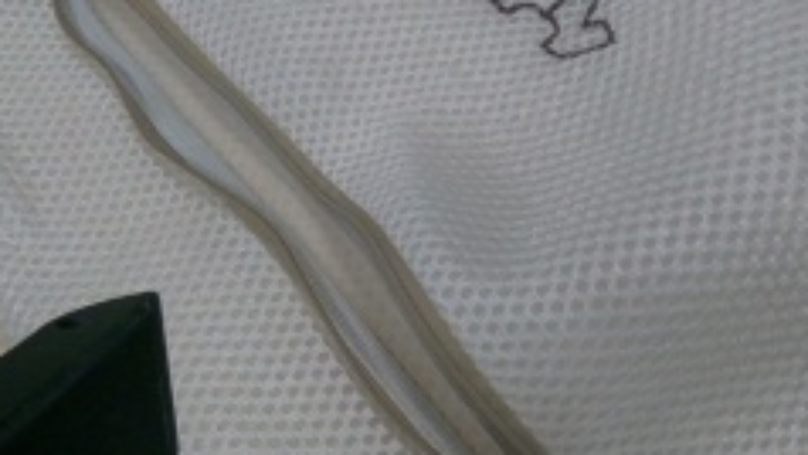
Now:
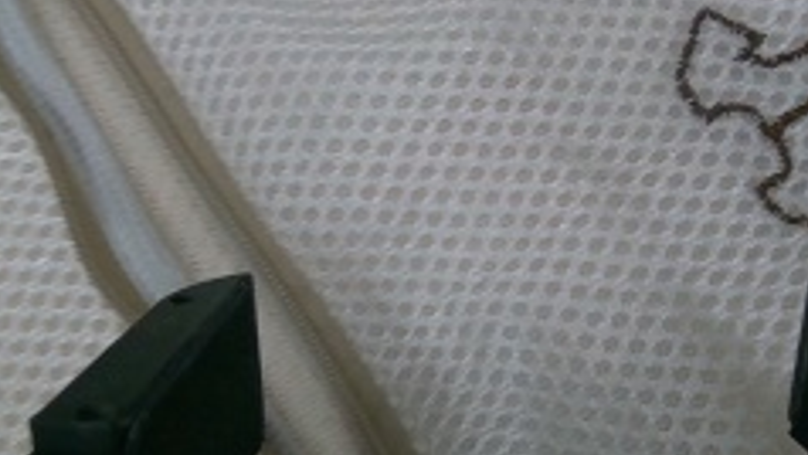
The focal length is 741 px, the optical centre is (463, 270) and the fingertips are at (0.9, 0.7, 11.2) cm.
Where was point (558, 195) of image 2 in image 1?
[424, 64]
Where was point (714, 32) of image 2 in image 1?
out of view
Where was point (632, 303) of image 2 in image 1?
[474, 113]
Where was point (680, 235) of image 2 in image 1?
[498, 74]
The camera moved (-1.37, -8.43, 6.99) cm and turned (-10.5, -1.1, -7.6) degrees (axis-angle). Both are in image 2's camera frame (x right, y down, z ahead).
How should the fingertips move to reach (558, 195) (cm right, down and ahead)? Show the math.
In image 1: (424, 64)
Lens distortion: small
With the camera's turn undone = (424, 64) rotated by (10.5, 1.1, 7.6) degrees = (475, -94)
Shift in y = -94 − 195 = -289 px
Pixels from centre = -94 − 270 = -364 px
Depth = (focal length × move down − pixels from centre × move ahead) / shift = (741 × (-8.43) − (-364) × 6.99) / (-289) = (-6246.63 − (-2544.36)) / (-289) = -3702.27 / (-289) = 12.8 cm
Right of the camera = (x − centre x) × depth / focal length = (558 − 463) × 12.8 / 741 = 1.6 cm
Down from the camera = (y − centre y) × depth / focal length = (195 − 270) × 12.8 / 741 = -1.3 cm
Offset = (right, down, depth) − fingertips = (1.6, -1.3, 12.8) − (0.9, 0.7, 11.2) = (0.7, -2.0, 1.6) cm
Between the fingers? no
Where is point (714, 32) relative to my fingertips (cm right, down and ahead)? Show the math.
In image 1: out of view, so can't triangulate
Depth ≈ 13.2 cm
Right of the camera = (x − centre x) × depth / focal length = (714 − 463) × 13.2 / 741 = 4.5 cm
Down from the camera = (y − centre y) × depth / focal length = (32 − 270) × 13.2 / 741 = -4.2 cm
Offset = (right, down, depth) − fingertips = (4.5, -4.2, 13.2) − (0.9, 0.7, 11.2) = (3.6, -4.9, 2.0) cm
Between the fingers? no
